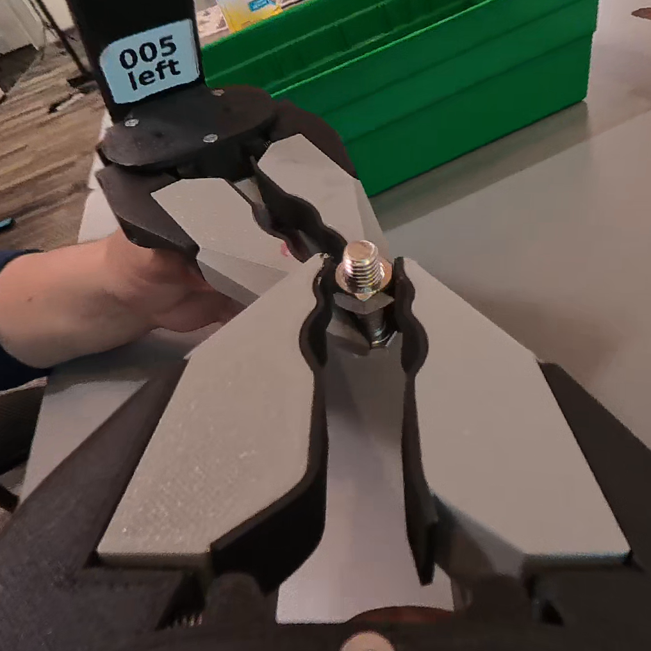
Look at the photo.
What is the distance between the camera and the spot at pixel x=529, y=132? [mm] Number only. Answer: 383
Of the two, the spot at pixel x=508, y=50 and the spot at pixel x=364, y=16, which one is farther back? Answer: spot at pixel x=364, y=16
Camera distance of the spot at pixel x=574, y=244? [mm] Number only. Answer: 286
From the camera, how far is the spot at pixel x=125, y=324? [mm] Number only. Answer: 334
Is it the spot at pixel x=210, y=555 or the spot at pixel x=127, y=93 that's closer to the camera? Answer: spot at pixel x=210, y=555
